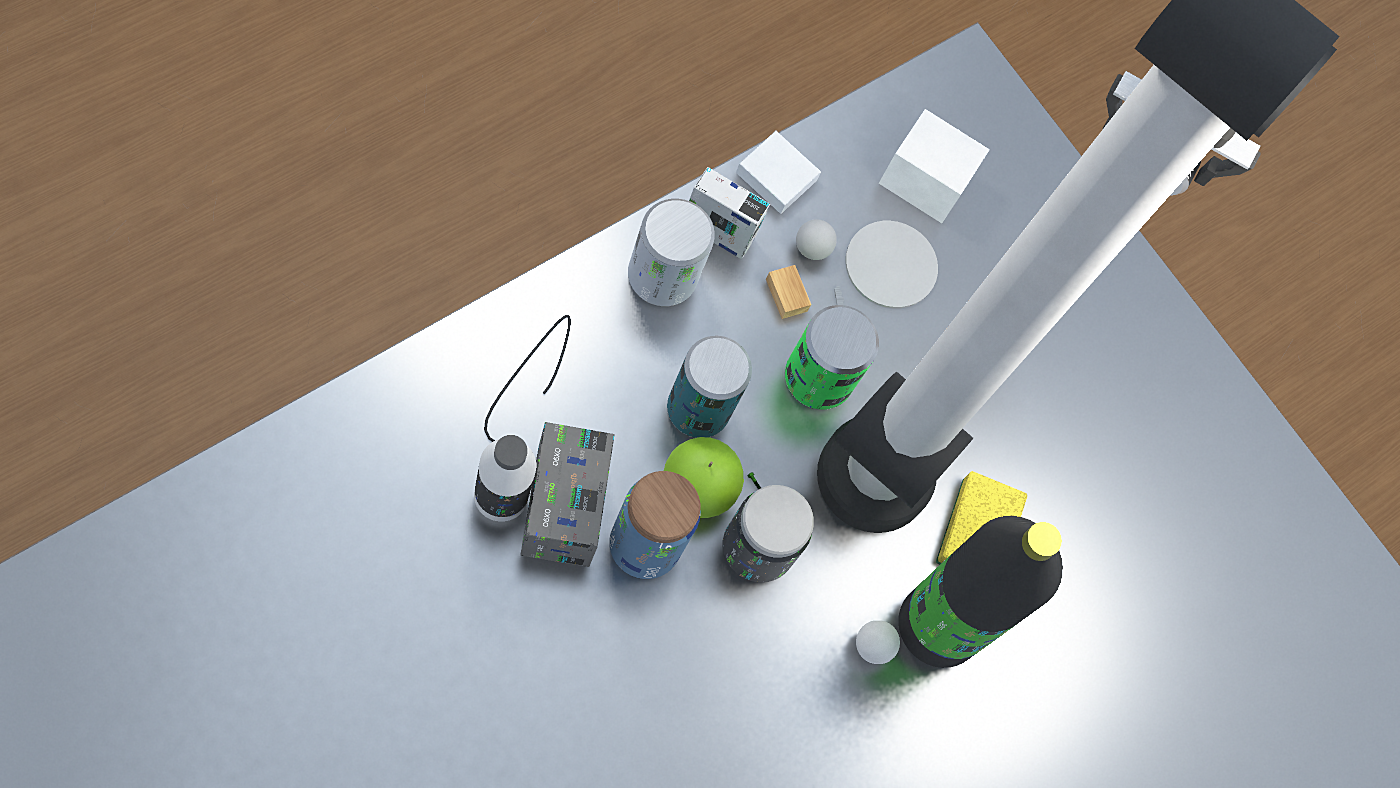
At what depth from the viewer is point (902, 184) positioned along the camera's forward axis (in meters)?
2.01

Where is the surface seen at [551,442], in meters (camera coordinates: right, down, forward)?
(-0.142, 0.046, 1.795)

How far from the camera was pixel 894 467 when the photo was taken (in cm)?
176.9

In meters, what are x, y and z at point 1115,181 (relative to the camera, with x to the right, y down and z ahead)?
(0.302, -0.154, 1.361)

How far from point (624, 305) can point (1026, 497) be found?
456mm

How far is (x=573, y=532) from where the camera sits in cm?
176.8

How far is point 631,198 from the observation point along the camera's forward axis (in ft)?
9.23

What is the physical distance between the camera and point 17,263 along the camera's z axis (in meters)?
2.62

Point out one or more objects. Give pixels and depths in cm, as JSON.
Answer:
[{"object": "ball", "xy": [877, 642], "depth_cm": 181.3}, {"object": "jar", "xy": [655, 524], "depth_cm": 171.7}]

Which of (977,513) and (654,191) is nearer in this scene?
(977,513)

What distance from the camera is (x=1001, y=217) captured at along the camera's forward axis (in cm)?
204.9

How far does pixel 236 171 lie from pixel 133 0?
0.32 metres

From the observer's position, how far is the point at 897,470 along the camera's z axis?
176.8cm

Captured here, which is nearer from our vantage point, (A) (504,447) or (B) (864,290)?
(A) (504,447)

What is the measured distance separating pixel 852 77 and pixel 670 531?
1410mm

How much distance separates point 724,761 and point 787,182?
2.019 ft

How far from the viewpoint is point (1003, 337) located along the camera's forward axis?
1.56 m

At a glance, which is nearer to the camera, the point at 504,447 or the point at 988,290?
the point at 988,290
